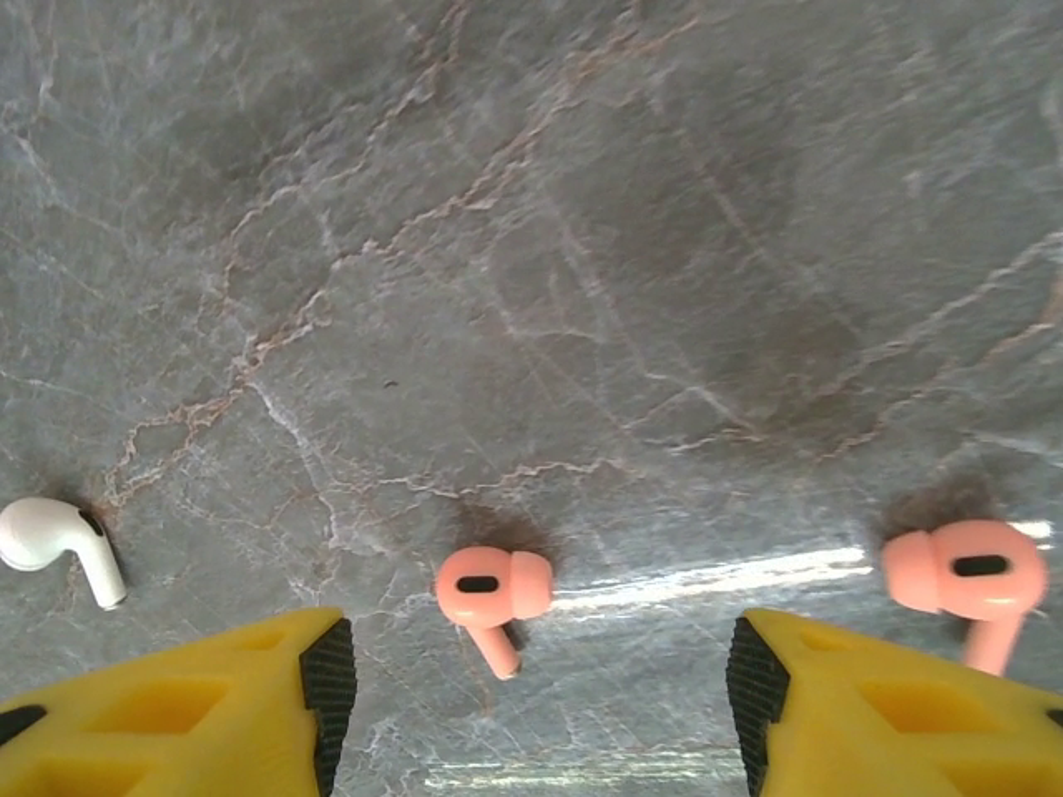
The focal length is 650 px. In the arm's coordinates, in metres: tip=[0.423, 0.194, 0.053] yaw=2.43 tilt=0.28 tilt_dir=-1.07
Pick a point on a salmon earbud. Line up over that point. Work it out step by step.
Salmon earbud: at (490, 591)
Spot straight below the gripper: (586, 517)
Offset right in the picture ~ -0.016 m
Offset up in the picture ~ -0.011 m
Picture right, in the arm's axes = (cos(yaw), sin(yaw)) = (cos(2.43), sin(2.43)) = (-0.757, 0.653)
Picture up, in the arm's axes = (-sin(yaw), cos(yaw)) = (-0.653, -0.757)
Move = offset right * picture right + offset up * picture up = -0.016 * (-0.757, 0.653) + (-0.011) * (-0.653, -0.757) = (0.019, -0.002) m
New position = tip + move = (0.423, 0.194) + (0.019, -0.002) = (0.442, 0.192) m
Length of the move = sqrt(0.019**2 + (-0.002)**2) = 0.019 m
Already lined up (within 0.02 m)? 0.019 < 0.02, so yes
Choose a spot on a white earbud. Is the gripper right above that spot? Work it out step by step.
White earbud: at (48, 535)
Spot straight below the gripper: (586, 517)
Offset right in the picture ~ -0.121 m
Offset up in the picture ~ -0.016 m
Picture right, in the arm's axes = (cos(yaw), sin(yaw)) = (cos(2.43), sin(2.43)) = (-0.757, 0.653)
Picture up, in the arm's axes = (-sin(yaw), cos(yaw)) = (-0.653, -0.757)
Move = offset right * picture right + offset up * picture up = -0.121 * (-0.757, 0.653) + (-0.016) * (-0.653, -0.757) = (0.102, -0.067) m
New position = tip + move = (0.423, 0.194) + (0.102, -0.067) = (0.525, 0.127) m
Length of the move = sqrt(0.102**2 + (-0.067)**2) = 0.122 m
Lined up (within 0.02 m)? 0.122 >= 0.02, so no
